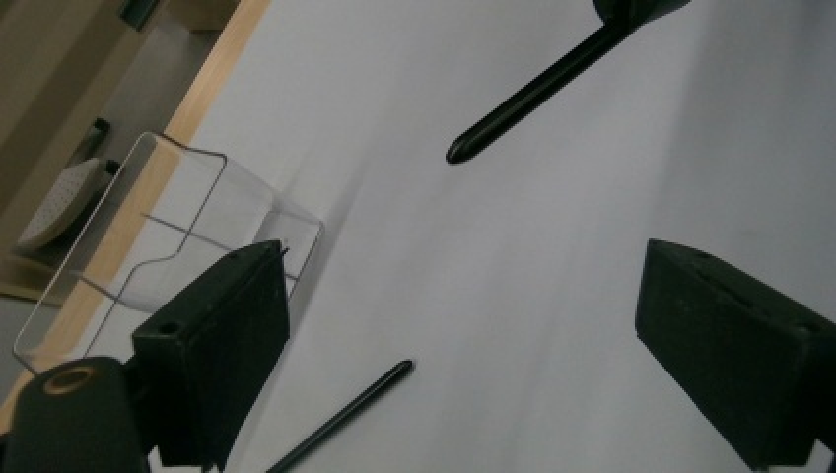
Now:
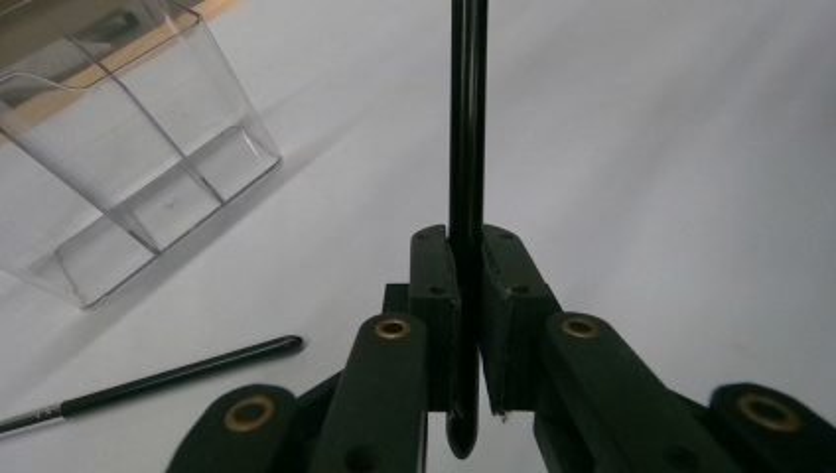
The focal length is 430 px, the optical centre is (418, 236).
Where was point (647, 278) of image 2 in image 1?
[654, 204]
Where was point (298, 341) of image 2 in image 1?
[409, 363]
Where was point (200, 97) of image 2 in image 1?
[250, 215]
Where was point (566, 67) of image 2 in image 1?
[517, 40]
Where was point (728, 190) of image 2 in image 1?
[694, 98]
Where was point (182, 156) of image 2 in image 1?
hidden
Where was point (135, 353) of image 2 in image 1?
[294, 420]
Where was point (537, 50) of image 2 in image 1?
[485, 33]
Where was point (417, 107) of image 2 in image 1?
[408, 131]
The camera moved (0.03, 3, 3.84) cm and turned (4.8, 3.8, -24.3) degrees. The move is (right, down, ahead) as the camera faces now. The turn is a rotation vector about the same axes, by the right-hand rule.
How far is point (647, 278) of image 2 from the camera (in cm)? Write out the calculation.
Same point in image 1: (654, 204)
Lens distortion: small
With the camera's turn undone = (654, 204) rotated by (-4.8, -3.8, 24.3) degrees = (605, 331)
Shift in y = 331 − 278 = 53 px
Pixels from centre = 331 − 236 = 95 px
Depth = (focal length × move down − pixels from centre × move ahead) ÷ shift = (430 × 3 − 95 × 3.84) ÷ 53 = (1290 − 364.8) ÷ 53 = 925.2 ÷ 53 = 17.5 cm
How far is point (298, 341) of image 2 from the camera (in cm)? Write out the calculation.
Same point in image 1: (409, 363)
Lens distortion: small
With the camera's turn undone = (409, 363) rotated by (-4.8, -3.8, 24.3) degrees = (319, 382)
Shift in y = 382 − 341 = 41 px
Pixels from centre = 382 − 236 = 146 px
Depth = (focal length × move down − pixels from centre × move ahead) ÷ shift = (430 × 3 − 146 × 3.84) ÷ 41 = (1290 − 560.64) ÷ 41 = 729.36 ÷ 41 = 17.8 cm
